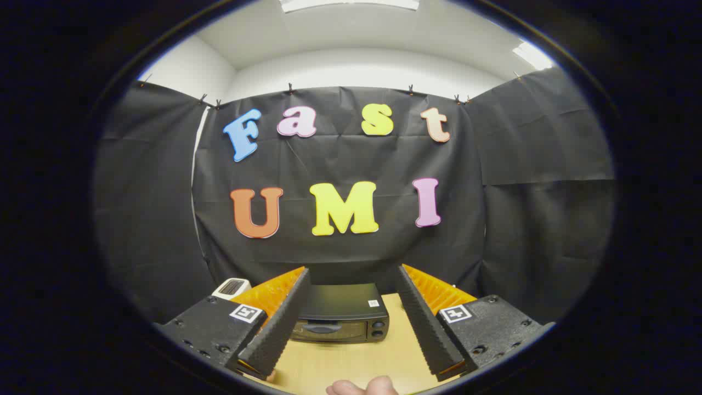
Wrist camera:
Q1. Would you say the small white appliance at (232, 287) is behind the surface at (216, 168), depth-wise, from the camera's view? Reply YES or NO.
A1. NO.

Q2. Would you say the toaster oven at (341, 313) is behind the surface at (437, 229), depth-wise, from the camera's view? Reply YES or NO.
A2. NO.

Q3. Would you say the surface at (501, 246) is behind the surface at (296, 331), depth-wise, from the camera's view? Reply YES or NO.
A3. YES.

Q4. Would you say the surface at (313, 280) is behind the surface at (380, 317), depth-wise, from the camera's view? Reply YES or NO.
A4. YES.

Q5. How long would a straight line from the toaster oven at (341, 313) to the small white appliance at (232, 287) be? Roughly is fine. Write numbers in words.
A5. Nineteen inches.

